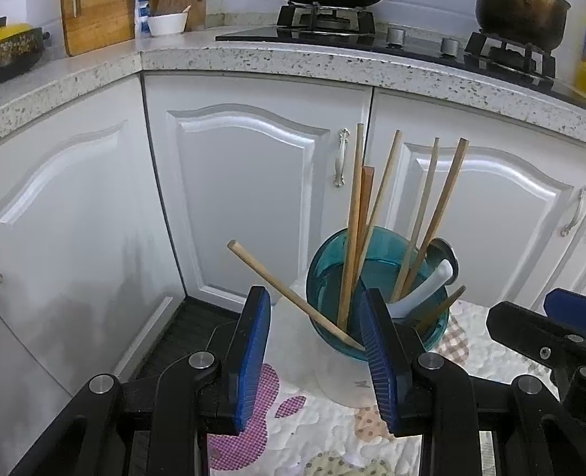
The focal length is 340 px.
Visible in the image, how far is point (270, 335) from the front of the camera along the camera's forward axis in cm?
37.2

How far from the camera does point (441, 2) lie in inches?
29.04

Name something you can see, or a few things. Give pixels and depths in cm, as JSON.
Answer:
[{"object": "teal-rimmed holder", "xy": [326, 277], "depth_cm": 29.3}]

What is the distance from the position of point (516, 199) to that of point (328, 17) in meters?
0.57

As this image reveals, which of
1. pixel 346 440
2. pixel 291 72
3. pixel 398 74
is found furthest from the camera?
pixel 291 72

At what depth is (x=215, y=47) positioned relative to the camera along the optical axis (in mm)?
474

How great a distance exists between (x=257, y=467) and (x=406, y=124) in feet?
1.62

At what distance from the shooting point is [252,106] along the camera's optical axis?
1.783 ft

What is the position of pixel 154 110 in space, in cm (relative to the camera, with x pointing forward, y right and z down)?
(60.9, -28.4, -25.5)

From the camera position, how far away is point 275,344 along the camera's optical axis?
1.190ft

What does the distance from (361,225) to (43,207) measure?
1.601 feet

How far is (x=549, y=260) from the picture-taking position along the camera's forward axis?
52.8cm

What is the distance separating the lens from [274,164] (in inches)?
23.75

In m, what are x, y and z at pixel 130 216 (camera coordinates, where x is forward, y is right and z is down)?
(0.666, -0.351, -0.042)

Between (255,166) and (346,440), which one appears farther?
(255,166)

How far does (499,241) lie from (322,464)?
50.1 centimetres

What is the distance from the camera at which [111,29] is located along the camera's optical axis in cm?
67.9

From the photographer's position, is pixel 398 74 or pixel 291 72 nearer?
pixel 398 74
